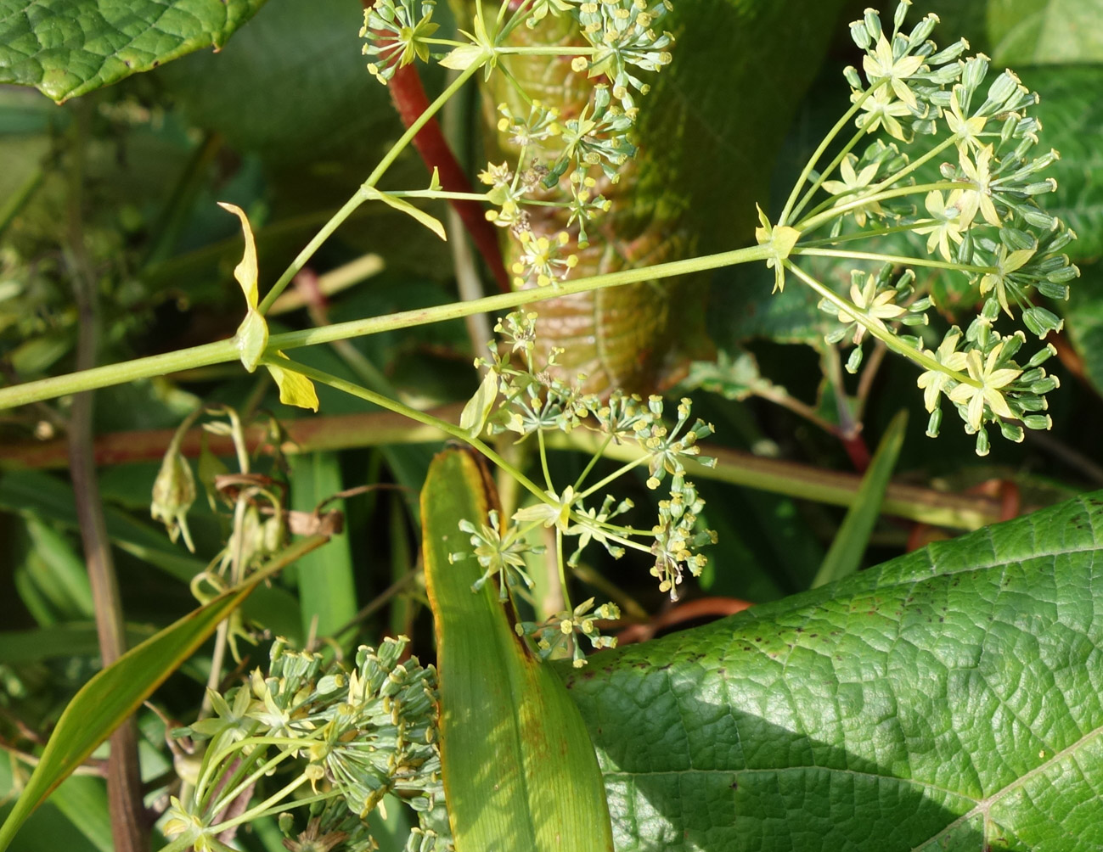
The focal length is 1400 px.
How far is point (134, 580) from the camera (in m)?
0.22
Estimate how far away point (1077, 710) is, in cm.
15.2
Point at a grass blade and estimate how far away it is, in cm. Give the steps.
Pixel: (863, 508)
Edge pixels: (814, 587), (904, 411)
Apparent size = √((904 - 814)² + (587 - 411)²) = 198 px
Real size ≈ 2.8 cm
Distance from the camera = focal length · real size / apparent size = 1400 · 2.8 / 198 = 19.8 cm
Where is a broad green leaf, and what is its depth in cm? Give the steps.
Pixel: (501, 697)
Edge pixels: (435, 460), (547, 850)
Apparent size = √((547 - 435)² + (850 - 460)²) = 406 px
Real size ≈ 4.1 cm
Distance from the camera = focal length · real size / apparent size = 1400 · 4.1 / 406 = 14.1 cm
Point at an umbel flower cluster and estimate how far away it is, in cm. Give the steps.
Pixel: (576, 504)
Edge pixels: (533, 316), (612, 642)
Apparent size = √((612 - 533)² + (642 - 316)²) = 335 px
Real size ≈ 3.3 cm
Distance from the camera = focal length · real size / apparent size = 1400 · 3.3 / 335 = 13.8 cm
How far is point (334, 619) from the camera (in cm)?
19.1
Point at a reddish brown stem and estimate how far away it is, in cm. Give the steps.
Pixel: (447, 169)
Edge pixels: (396, 72), (509, 290)
Apparent size = √((509 - 396)² + (290 - 72)²) = 246 px
Real size ≈ 3.1 cm
Distance from the camera = focal length · real size / apparent size = 1400 · 3.1 / 246 = 17.6 cm
